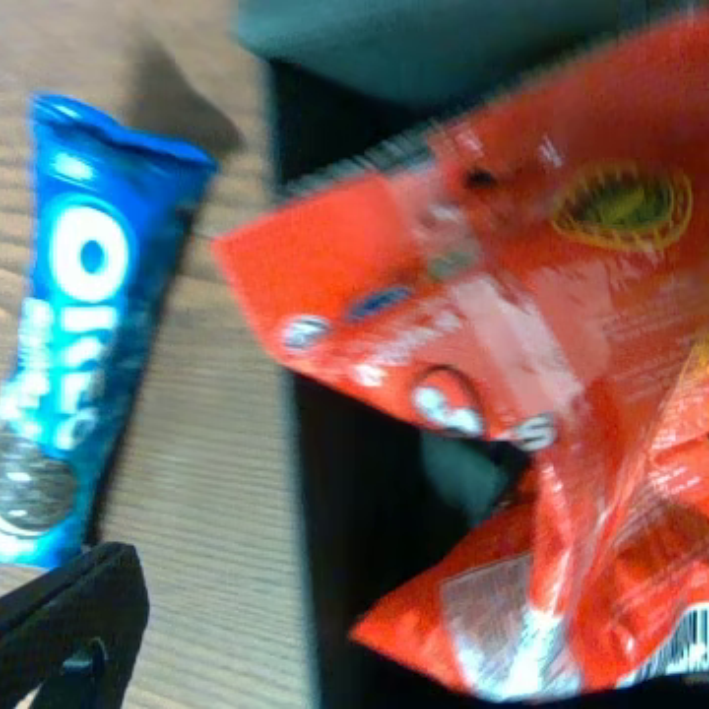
Prompt: In the camera image, if the gripper moves a little to the left, is it moving away from or toward the blue Oreo packet at [119, 176]?
A) away from
B) toward
Response: B

Prompt: To push the blue Oreo packet at [119, 176] off the nearer of the photo's left and right edges, which side of it do I poke, left or right?
A) right
B) left
Response: A

Prompt: After applying np.flipud to the image, which would appear lower, the blue Oreo packet at [119, 176] or the red packet at [495, 286]?
A) the blue Oreo packet
B) the red packet
Response: A

Prompt: With focus locked on the blue Oreo packet at [119, 176], does the red packet at [495, 286] sit behind the focus or in front of the focus?
A) in front of the focus
B) behind the focus
Response: A

Prompt: Subtracting the camera distance of the red packet at [495, 286] from that of the blue Oreo packet at [119, 176], is the result positive or negative?
A) positive
B) negative
Response: A

